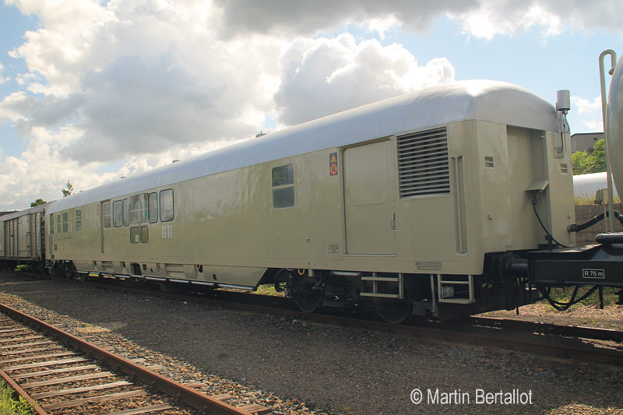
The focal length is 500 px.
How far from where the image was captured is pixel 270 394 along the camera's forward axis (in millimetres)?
4902

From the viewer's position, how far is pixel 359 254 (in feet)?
23.2

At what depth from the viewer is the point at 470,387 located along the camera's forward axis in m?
4.78

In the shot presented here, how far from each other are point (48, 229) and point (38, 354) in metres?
15.4

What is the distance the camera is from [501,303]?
641 centimetres

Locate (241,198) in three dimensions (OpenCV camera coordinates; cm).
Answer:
(-134, -18, 953)

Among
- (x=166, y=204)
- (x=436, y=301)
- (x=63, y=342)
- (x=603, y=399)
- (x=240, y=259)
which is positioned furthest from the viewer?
(x=166, y=204)

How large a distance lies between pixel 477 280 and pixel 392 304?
4.86ft

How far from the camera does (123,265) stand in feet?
47.5

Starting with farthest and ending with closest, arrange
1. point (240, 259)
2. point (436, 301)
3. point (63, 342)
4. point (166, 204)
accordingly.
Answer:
point (166, 204) > point (240, 259) > point (63, 342) > point (436, 301)

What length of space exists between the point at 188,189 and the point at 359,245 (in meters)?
5.55

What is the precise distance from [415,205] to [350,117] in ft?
6.21

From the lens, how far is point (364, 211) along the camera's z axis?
7004 mm

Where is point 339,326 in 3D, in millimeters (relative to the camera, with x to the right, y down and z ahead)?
(436, 1828, 7609)

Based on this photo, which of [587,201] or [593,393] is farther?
[587,201]

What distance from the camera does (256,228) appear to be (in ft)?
29.8

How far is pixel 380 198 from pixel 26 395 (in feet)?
15.3

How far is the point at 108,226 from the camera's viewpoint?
1505 centimetres

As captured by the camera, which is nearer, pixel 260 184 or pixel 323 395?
pixel 323 395

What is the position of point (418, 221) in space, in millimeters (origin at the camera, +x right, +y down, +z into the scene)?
(1353, 177, 6266)

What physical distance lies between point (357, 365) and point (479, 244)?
1989mm

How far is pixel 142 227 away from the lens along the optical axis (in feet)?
42.9

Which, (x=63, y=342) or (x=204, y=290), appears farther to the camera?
(x=204, y=290)
